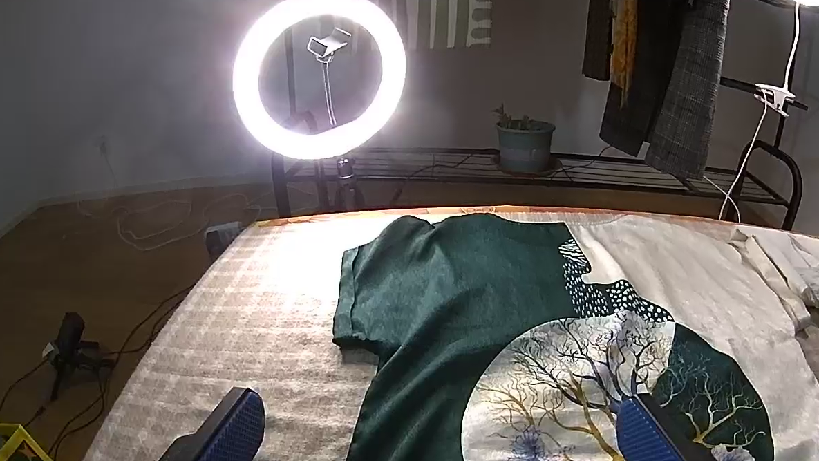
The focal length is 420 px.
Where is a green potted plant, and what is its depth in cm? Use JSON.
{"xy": [521, 137], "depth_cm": 100.2}
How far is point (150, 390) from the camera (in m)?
0.363
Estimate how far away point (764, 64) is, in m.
1.223
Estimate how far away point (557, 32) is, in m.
1.295
